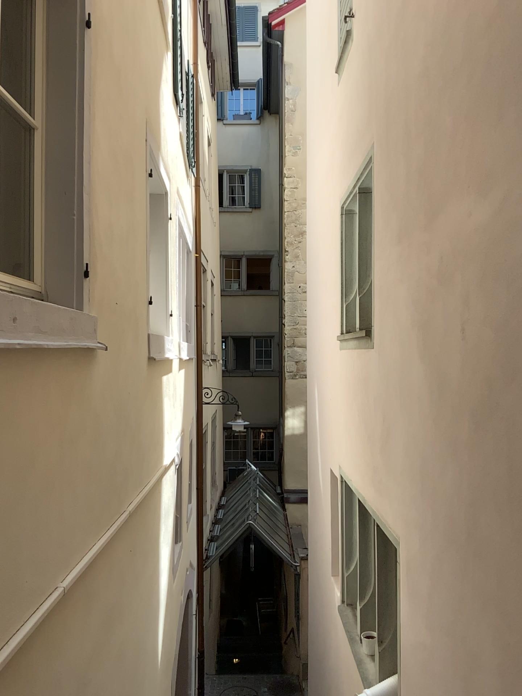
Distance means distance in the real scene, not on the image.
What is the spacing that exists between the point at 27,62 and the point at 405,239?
2068 millimetres

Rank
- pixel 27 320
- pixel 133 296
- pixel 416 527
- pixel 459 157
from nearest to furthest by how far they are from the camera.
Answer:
pixel 27 320 → pixel 459 157 → pixel 416 527 → pixel 133 296

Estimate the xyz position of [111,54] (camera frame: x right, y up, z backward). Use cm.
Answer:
(-77, 149, -295)

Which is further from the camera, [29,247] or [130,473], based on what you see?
[130,473]

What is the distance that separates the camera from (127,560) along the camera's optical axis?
3490mm

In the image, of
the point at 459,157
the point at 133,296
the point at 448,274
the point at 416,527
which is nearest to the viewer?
the point at 459,157

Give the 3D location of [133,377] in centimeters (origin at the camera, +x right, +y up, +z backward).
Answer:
(-76, -19, -340)

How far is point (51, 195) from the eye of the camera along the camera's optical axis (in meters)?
2.52

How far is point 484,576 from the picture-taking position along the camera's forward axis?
7.09 feet

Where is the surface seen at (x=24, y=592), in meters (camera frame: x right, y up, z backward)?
(-0.77, -0.80, -1.88)

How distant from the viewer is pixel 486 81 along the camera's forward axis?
7.00 feet

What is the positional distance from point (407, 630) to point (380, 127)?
3.08 m

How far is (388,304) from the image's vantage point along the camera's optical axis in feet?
12.1

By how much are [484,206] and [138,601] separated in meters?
3.19

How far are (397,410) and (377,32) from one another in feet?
8.16

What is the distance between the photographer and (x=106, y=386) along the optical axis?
2873 mm

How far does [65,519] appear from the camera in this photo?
2277mm

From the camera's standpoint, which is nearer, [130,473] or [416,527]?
[416,527]

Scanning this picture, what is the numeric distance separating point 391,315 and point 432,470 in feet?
3.77

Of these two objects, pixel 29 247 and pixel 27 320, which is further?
pixel 29 247

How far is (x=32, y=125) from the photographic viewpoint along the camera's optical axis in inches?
98.8

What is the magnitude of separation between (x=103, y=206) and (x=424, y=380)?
182 cm

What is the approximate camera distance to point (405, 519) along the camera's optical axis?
3279 millimetres
